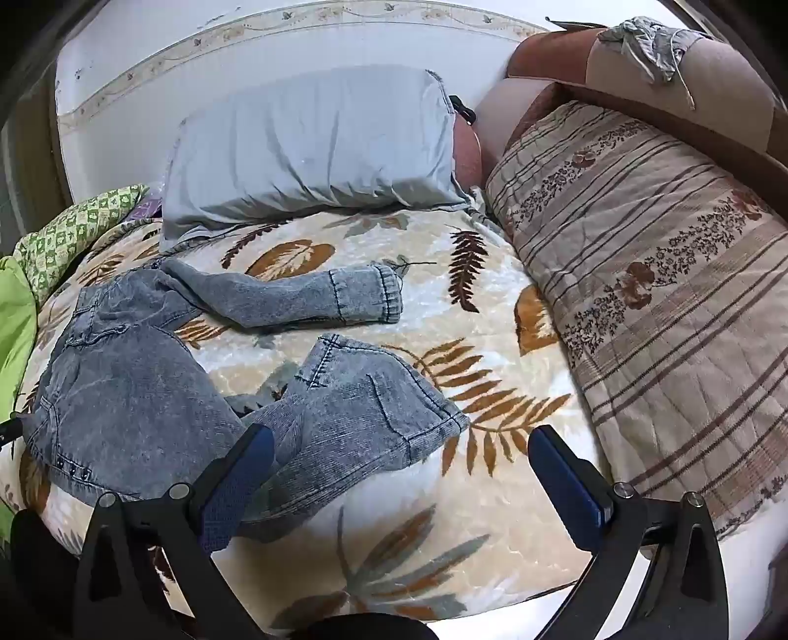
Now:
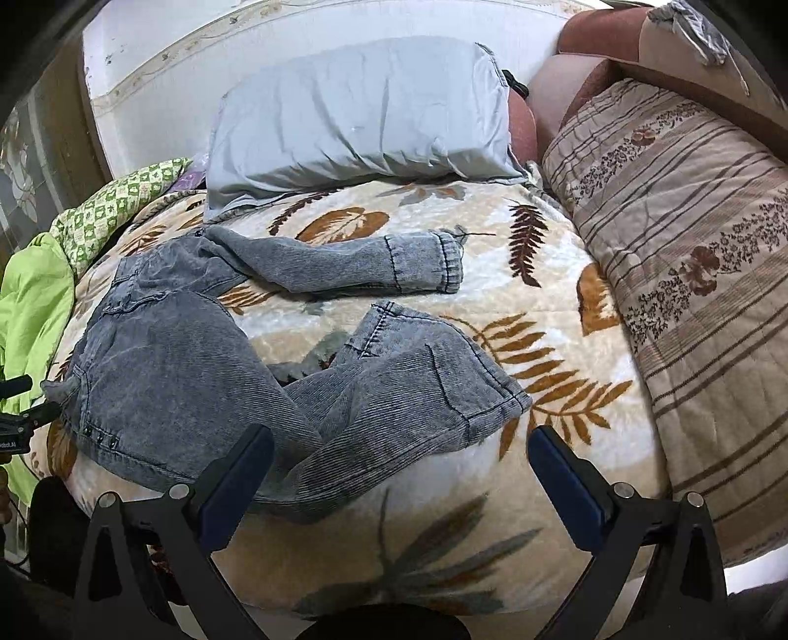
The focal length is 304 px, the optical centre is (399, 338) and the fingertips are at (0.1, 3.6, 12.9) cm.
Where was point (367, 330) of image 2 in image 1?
[315, 362]
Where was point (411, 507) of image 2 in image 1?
[366, 521]
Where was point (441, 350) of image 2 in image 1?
[382, 379]
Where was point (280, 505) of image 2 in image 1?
[246, 524]
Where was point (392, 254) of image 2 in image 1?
[336, 289]
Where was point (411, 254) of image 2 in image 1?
[354, 289]
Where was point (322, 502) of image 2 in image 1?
[282, 521]
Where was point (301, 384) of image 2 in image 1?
[257, 414]
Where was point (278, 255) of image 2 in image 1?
[230, 291]
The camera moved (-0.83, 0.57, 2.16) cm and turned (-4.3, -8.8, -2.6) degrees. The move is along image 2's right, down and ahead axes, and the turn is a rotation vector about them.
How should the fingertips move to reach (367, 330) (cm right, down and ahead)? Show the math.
Match in image 1: (315, 362)
Lens distortion: small
With the camera's turn undone = (315, 362) rotated by (4.3, 8.8, 2.6) degrees = (363, 336)
Disparity in y = 336 − 330 = 6 px, too small to triangulate
Depth by eye ≈ 27.1 cm
Right of the camera = (x − centre x) × depth / focal length = (367 − 399) × 27.1 / 304 = -2.9 cm
Down from the camera = (y − centre y) × depth / focal length = (330 − 338) × 27.1 / 304 = -0.7 cm
From the fingertips = (right, down, depth) − fingertips = (-2.9, -0.7, 27.1) − (0.1, 3.6, 12.9) = (-3.0, -4.3, 14.2) cm
Between the fingers? no
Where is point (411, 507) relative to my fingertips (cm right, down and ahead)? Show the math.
Match in image 1: (366, 521)
Lens distortion: too large to triangulate
Depth by eye ≈ 17.8 cm
Right of the camera ≈ 0.8 cm
Down from the camera ≈ 11.1 cm
From the fingertips = (right, down, depth) − fingertips = (0.8, 11.1, 17.8) − (0.1, 3.6, 12.9) = (0.7, 7.5, 4.9) cm
Between the fingers? no
